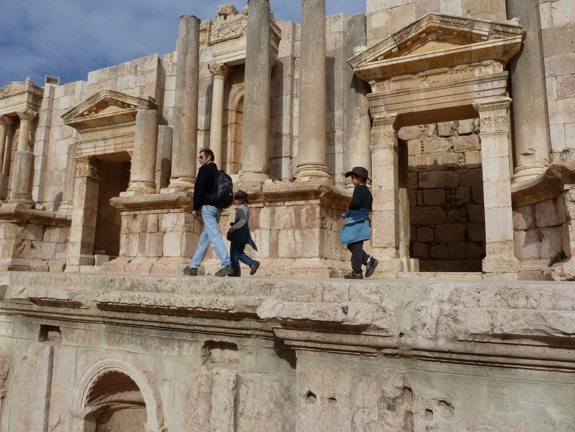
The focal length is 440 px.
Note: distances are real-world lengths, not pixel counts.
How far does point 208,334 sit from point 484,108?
22.4 feet

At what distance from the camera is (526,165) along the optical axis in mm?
7836

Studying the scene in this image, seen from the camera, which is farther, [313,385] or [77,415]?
[77,415]

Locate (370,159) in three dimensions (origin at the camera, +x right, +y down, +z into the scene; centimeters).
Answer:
(176, -120, 928)

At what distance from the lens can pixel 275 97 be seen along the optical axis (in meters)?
10.9

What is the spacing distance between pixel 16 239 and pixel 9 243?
0.67ft

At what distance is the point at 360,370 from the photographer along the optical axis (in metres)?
2.95

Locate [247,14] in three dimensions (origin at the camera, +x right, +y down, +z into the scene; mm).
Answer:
(-1004, -5032, 10906)

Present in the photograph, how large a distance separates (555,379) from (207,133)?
1075 cm

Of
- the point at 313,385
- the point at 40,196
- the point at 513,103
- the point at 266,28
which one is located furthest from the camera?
the point at 40,196

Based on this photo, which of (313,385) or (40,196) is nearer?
(313,385)

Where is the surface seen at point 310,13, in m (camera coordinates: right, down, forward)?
(0.48, -4.28, 9.26)

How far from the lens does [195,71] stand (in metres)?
11.0

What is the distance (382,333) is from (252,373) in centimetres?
128

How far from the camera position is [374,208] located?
8.66 metres

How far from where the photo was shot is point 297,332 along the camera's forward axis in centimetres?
310

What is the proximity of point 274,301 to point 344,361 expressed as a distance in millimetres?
662

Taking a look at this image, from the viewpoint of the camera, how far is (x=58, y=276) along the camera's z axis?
487cm

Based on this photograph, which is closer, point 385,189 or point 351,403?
point 351,403

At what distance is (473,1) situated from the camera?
883 centimetres

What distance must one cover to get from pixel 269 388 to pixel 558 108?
727cm

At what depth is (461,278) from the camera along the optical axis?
7.11m

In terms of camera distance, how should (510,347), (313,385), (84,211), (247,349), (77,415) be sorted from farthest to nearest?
1. (84,211)
2. (77,415)
3. (247,349)
4. (313,385)
5. (510,347)
